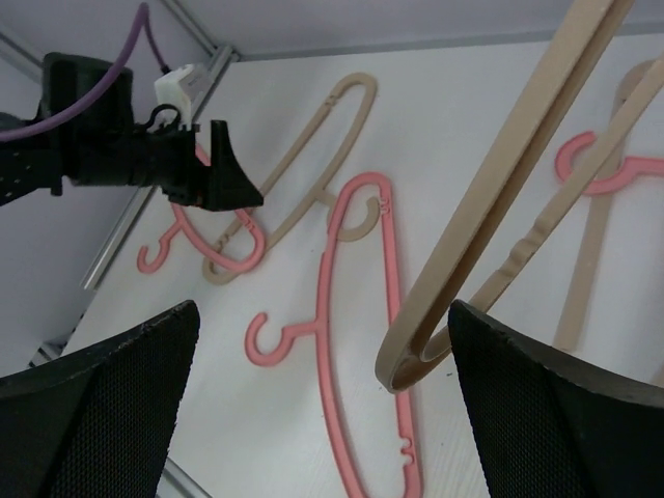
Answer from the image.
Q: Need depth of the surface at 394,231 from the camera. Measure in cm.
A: 52.2 cm.
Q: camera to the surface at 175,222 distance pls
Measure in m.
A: 0.746 m.
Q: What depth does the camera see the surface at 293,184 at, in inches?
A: 25.5 in.
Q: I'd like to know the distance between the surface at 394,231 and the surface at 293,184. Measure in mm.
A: 206 mm.
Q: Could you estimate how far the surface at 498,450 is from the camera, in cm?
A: 10.5 cm.
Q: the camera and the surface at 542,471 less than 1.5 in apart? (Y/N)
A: N.
